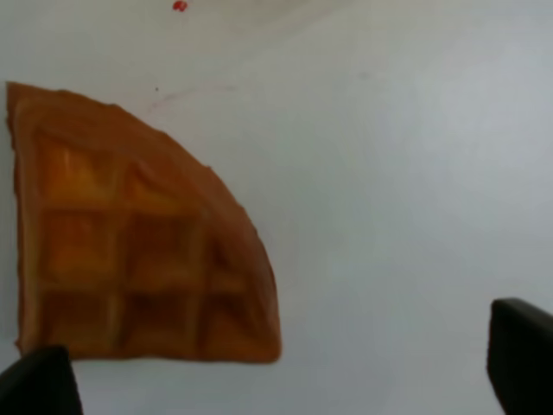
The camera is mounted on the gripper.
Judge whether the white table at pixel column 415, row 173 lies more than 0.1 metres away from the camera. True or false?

True.

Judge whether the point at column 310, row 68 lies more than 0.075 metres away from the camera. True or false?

True.

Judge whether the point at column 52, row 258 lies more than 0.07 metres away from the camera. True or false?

True.

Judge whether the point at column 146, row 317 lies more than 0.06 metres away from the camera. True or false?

True.

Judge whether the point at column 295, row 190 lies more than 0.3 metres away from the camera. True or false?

False.

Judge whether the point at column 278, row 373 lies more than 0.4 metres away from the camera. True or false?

False.

